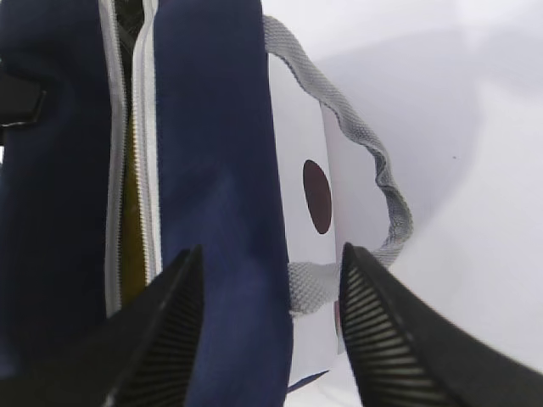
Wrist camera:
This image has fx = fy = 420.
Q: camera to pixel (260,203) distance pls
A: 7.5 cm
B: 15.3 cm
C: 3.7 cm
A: B
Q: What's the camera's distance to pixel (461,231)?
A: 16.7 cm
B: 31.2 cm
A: B
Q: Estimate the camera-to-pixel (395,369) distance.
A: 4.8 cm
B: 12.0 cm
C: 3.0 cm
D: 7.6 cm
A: D
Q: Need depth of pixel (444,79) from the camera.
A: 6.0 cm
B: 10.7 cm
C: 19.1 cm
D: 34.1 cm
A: D
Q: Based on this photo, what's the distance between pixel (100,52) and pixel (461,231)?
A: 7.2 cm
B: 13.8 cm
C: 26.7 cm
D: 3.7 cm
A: C
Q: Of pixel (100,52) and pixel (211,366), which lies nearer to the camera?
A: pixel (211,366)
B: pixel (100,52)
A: A
